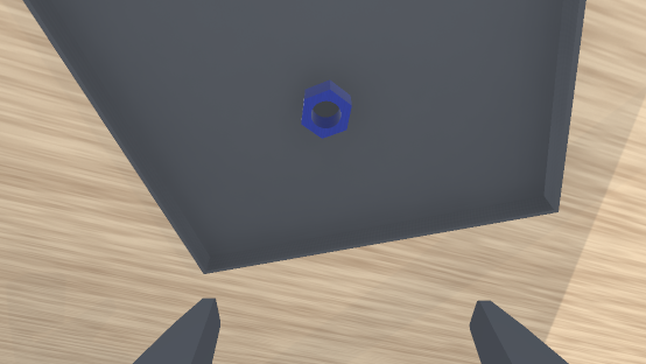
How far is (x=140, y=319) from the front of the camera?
350mm

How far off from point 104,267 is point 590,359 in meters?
0.458

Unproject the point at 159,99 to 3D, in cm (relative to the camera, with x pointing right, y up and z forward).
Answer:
(-9.4, 4.7, 22.0)

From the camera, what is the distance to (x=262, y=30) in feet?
0.651

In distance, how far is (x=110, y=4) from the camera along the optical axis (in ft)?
0.625

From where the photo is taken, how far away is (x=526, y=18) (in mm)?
196

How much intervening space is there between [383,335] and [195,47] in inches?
11.59

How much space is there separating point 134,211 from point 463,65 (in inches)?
9.25

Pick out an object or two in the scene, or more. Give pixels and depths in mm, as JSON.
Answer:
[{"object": "tray", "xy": [248, 64], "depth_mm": 209}, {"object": "nut", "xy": [327, 123], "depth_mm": 221}]

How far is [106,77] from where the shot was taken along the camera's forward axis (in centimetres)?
21.3

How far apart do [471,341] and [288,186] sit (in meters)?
0.246

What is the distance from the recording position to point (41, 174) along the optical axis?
255 mm

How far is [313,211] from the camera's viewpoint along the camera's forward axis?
27.0 cm

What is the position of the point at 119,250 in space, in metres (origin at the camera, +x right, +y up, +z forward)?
(-0.159, -0.053, 0.297)

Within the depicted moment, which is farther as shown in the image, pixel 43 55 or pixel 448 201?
pixel 448 201

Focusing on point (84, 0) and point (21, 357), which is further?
point (21, 357)

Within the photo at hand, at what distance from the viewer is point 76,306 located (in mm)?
340
